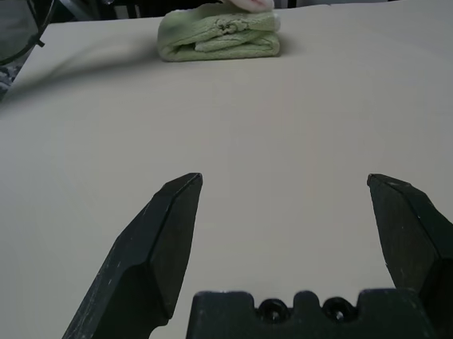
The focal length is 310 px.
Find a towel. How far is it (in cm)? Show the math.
Pixel: (211, 31)
Edge pixels: (158, 34), (278, 29)
Apparent size = √((278 − 158)² + (34 − 29)²) = 120 px
Real size ≈ 17.7 cm
Distance from the camera = focal length × real size ÷ apparent size = 310 × 17.7 ÷ 120 = 45.7 cm
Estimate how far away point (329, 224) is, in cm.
20.8
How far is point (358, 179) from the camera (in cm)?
24.7
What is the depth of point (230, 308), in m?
0.061
